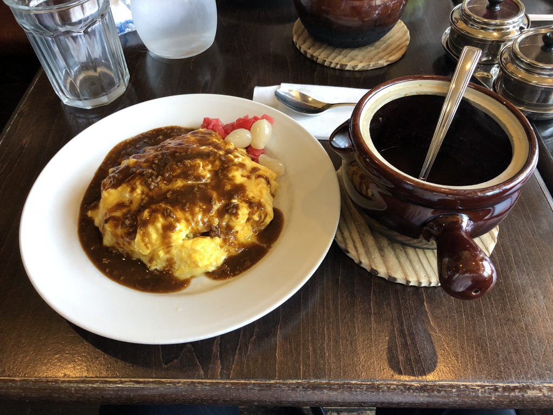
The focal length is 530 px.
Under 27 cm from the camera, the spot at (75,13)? no
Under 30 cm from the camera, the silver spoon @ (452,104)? no
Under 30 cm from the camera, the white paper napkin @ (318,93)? no
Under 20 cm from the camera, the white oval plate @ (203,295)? no
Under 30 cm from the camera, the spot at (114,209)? no
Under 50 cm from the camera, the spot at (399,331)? yes
